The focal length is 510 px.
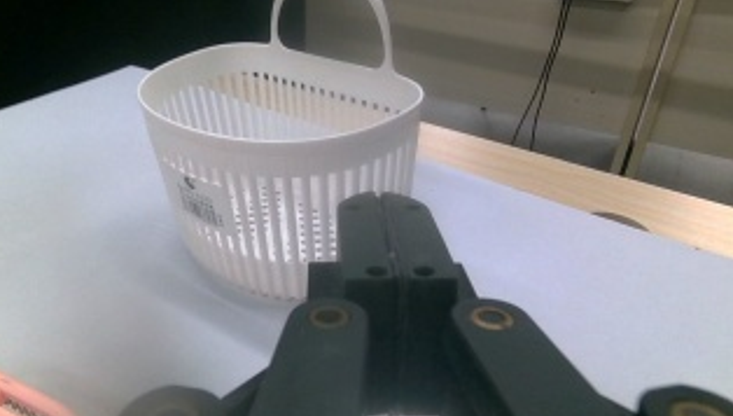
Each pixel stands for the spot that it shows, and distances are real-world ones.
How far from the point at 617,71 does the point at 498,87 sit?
1.030 ft

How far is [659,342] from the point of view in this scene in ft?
0.83

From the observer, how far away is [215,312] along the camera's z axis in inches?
10.52

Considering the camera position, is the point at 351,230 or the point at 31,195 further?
the point at 31,195

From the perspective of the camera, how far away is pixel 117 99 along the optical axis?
1.683 ft

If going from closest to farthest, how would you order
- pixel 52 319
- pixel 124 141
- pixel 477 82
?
pixel 52 319 < pixel 124 141 < pixel 477 82

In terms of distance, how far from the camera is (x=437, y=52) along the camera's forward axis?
61.62 inches

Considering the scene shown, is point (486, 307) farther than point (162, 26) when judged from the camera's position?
No

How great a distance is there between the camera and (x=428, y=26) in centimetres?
154.4

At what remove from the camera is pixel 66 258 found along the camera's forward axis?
30.3cm

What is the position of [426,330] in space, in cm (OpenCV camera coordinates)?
(0.9, 1.9, 8.0)

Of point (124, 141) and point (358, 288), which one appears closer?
point (358, 288)

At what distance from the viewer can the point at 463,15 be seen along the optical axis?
1.46m

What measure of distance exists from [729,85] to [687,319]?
1.21 m

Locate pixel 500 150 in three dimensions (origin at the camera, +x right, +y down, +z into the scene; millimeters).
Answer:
(122, -52, 472)

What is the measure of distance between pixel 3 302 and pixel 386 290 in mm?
285

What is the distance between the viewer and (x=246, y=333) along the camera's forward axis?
256mm

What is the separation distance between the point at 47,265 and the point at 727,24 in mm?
1381

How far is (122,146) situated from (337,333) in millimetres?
418

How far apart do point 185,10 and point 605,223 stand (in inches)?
49.52

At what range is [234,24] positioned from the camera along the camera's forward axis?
1468mm

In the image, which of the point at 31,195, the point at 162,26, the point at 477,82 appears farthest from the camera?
the point at 477,82

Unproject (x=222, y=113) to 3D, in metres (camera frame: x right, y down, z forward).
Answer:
(-0.098, -0.064, 0.339)
